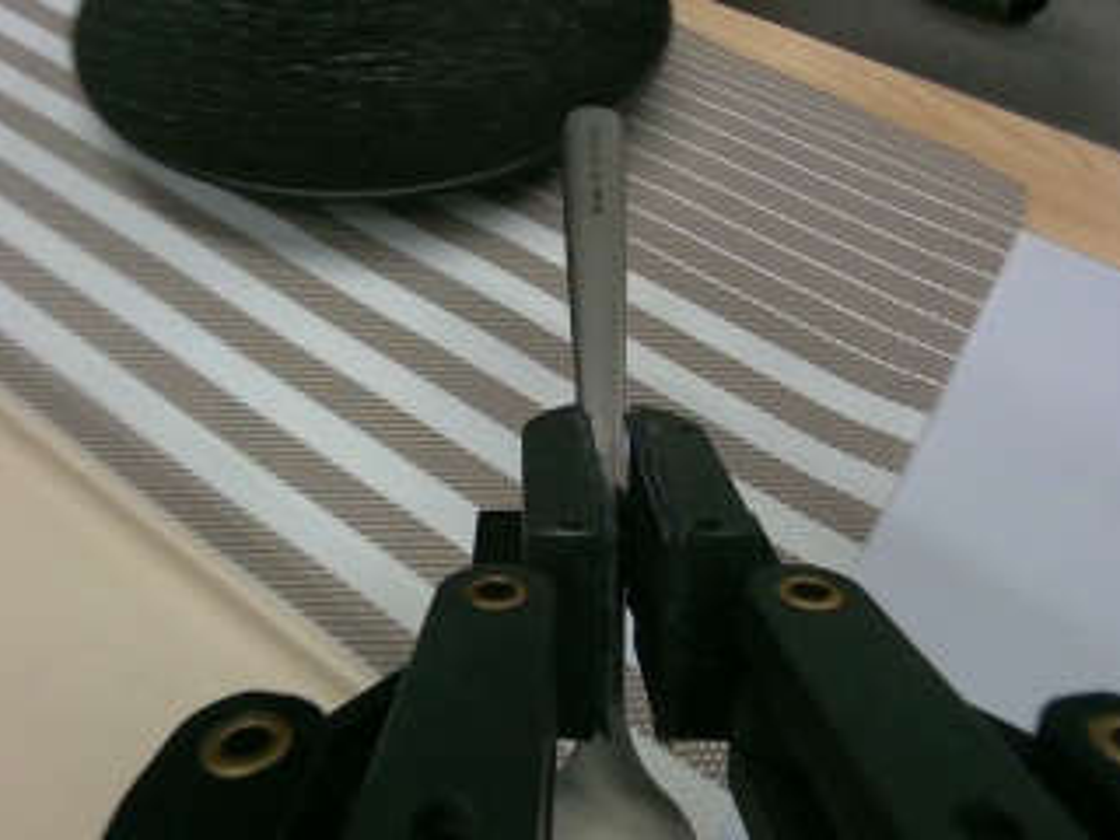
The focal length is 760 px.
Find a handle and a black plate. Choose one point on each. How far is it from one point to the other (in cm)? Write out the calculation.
Handle: at (600, 264), depth ≈ 13.1 cm
Black plate: at (362, 82), depth ≈ 26.6 cm
Offset across the image ≈ 11.7 cm
Depth offset = 26.6 − 13.1 = 13.5 cm
Straight-line distance = √(offset across the image² + depth offset²) = √(11.7² + 13.5²) = 17.9 cm
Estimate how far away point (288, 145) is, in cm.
24.1
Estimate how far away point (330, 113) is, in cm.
25.5
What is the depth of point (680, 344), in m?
0.217
